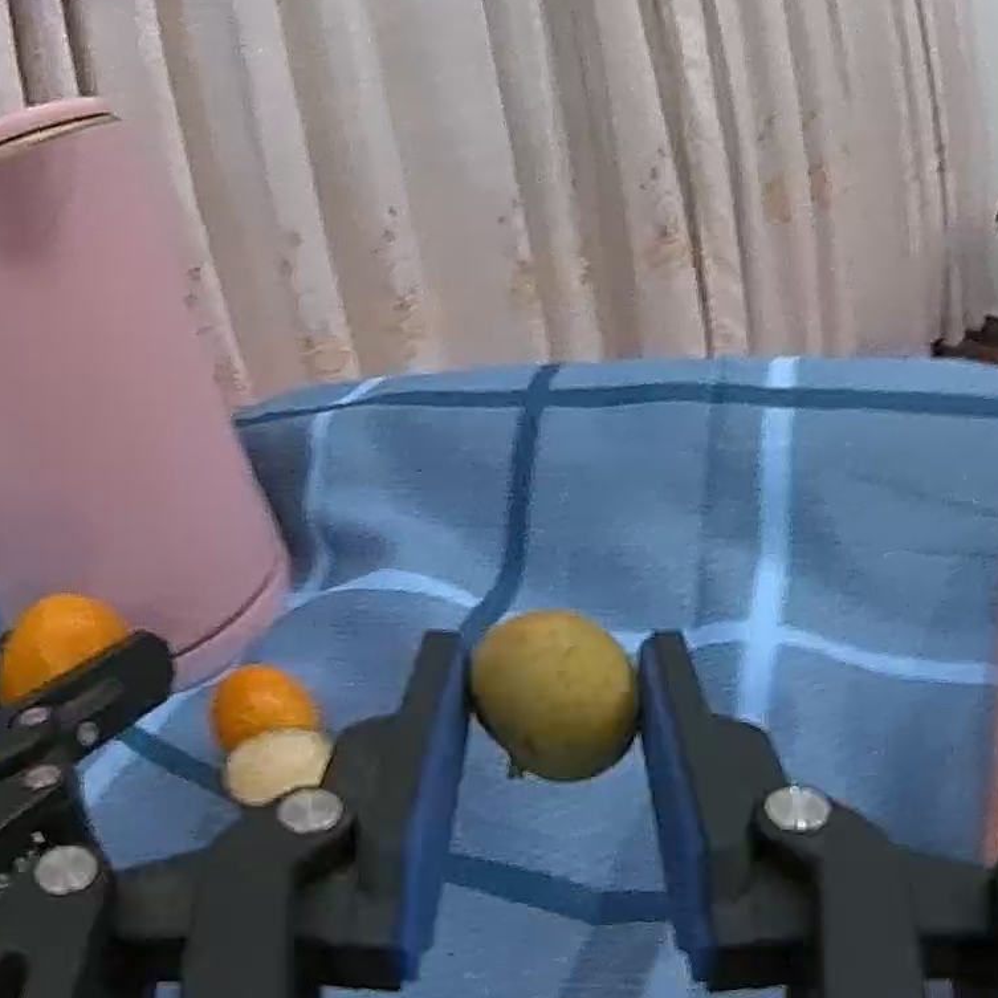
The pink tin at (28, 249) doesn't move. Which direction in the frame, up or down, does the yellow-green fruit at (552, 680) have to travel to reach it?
up

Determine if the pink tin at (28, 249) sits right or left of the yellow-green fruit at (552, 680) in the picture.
left

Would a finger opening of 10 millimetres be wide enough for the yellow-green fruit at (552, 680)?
no

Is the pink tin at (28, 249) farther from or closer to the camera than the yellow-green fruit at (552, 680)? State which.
farther

